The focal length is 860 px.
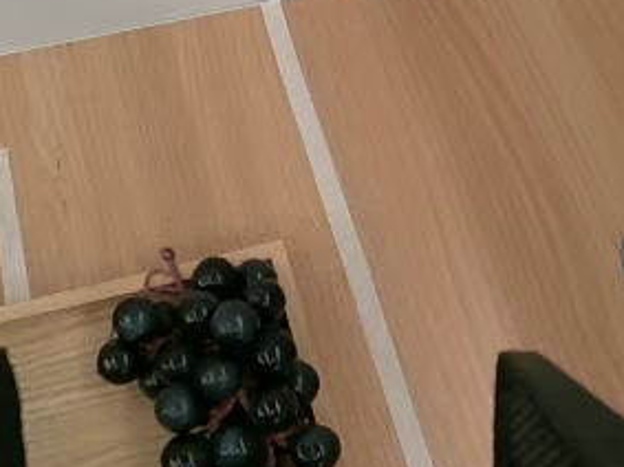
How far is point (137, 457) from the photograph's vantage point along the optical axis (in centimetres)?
40.4

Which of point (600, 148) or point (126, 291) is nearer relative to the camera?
point (126, 291)

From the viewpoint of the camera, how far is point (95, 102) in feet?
1.561

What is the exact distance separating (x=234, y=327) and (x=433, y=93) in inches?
7.83

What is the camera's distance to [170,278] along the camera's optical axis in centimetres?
43.2

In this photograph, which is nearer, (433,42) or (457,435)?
(457,435)

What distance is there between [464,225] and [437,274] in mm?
32

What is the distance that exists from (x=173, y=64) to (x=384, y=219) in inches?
5.92

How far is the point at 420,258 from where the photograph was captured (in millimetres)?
454

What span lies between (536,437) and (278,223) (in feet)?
1.193

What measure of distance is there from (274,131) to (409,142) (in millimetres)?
76

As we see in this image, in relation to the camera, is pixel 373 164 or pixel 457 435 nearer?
pixel 457 435

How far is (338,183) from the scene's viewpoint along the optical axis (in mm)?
466

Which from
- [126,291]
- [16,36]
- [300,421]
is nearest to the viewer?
[300,421]

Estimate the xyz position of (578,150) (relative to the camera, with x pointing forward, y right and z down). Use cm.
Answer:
(48.1, 15.3, -4.8)

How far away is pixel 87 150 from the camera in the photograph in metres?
0.465

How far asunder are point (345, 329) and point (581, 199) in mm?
152

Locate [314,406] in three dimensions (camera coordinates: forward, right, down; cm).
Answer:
(42.3, 0.2, 8.3)

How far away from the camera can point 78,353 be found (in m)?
0.418

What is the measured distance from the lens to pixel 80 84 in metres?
0.479

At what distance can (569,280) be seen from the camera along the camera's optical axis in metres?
0.453

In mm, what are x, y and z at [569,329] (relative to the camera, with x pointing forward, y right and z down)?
(444, 134, 49)

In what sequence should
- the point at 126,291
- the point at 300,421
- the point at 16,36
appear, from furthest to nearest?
1. the point at 16,36
2. the point at 126,291
3. the point at 300,421
